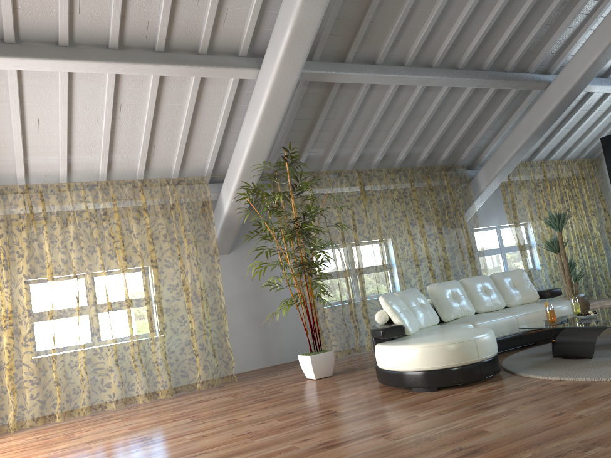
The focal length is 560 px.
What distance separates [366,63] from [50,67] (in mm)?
3435

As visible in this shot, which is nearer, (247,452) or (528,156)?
(247,452)

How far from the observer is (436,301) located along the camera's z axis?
5.87 metres

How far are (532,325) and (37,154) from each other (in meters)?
5.26

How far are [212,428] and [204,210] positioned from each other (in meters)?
8.88

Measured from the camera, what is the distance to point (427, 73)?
22.2 feet

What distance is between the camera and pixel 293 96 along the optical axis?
6576 mm

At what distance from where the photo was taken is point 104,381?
40.8ft

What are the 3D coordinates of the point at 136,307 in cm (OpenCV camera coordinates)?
(-385, 180, 1265)

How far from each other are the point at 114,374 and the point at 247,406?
8399 millimetres

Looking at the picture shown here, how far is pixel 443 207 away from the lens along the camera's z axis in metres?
13.7

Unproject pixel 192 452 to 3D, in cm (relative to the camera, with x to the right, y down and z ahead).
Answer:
(-73, 146, 361)

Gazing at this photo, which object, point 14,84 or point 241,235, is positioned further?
point 241,235

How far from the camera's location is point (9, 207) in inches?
510

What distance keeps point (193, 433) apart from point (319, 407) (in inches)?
38.9

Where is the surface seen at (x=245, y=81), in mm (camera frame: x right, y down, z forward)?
(-664, -1625, 6137)

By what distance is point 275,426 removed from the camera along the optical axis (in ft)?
13.0

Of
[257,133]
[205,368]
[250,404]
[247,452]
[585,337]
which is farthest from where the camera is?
[205,368]

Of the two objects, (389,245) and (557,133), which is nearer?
(557,133)

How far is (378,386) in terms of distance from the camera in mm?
4907

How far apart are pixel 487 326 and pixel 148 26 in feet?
14.2

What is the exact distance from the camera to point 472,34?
22.2 ft

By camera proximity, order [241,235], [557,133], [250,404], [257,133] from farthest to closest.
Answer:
[557,133], [241,235], [257,133], [250,404]
